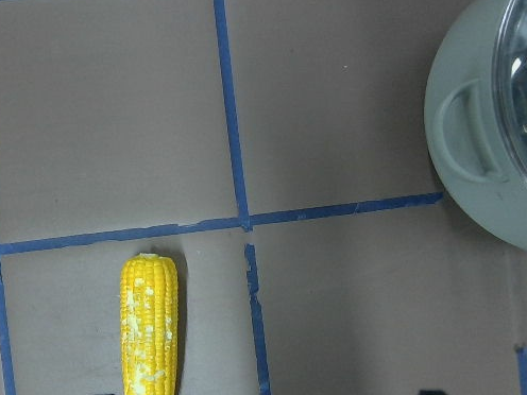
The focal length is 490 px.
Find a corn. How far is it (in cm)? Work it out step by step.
Pixel: (150, 274)
Edge pixels: (121, 357), (176, 357)
Size in the image = 176 - 121 = 55 px
Real size ~ 4.7 cm
Distance from the camera = focal length * real size / size in the image = 490 * 4.7 / 55 = 41.9 cm
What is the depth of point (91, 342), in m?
0.47
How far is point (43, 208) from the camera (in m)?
0.47
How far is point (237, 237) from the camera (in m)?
0.46
